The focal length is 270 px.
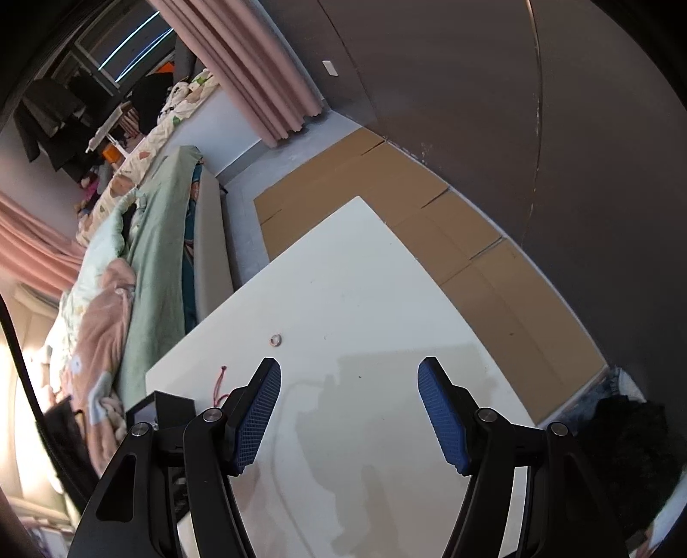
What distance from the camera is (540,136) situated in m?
0.321

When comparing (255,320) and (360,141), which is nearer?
(255,320)

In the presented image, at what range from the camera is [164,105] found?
1.200m

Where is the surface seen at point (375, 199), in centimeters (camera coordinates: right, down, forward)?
(11.5, -28.4, 91.8)

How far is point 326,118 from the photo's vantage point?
1449 millimetres

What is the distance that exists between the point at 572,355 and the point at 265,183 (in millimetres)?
1497

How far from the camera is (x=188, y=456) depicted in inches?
2.00

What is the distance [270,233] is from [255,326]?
2.887 ft

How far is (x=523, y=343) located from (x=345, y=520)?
55.8 centimetres

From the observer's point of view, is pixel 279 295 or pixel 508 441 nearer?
pixel 508 441

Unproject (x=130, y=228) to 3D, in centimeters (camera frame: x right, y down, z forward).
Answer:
(-76.8, -19.5, 71.6)

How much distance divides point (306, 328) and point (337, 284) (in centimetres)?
5.1

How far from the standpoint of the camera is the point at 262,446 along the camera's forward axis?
208mm

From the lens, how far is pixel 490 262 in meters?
0.633

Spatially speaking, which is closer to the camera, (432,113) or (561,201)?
(561,201)

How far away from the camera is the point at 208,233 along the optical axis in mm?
934

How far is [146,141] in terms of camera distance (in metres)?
1.121

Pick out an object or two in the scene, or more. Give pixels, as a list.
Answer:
- ring [275, 340]
